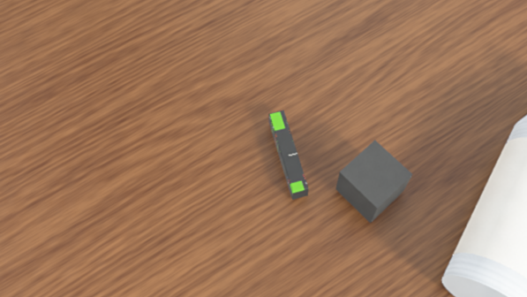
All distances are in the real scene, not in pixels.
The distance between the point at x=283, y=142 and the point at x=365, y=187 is 66 mm.
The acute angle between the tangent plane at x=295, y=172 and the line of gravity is 90 degrees.
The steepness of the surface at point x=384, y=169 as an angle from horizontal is 0 degrees.
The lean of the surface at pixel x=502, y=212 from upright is 55 degrees.
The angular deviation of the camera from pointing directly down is 23 degrees.
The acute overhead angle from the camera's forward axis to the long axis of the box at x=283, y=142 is 11 degrees.
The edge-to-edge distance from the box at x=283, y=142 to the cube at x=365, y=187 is 20 mm.
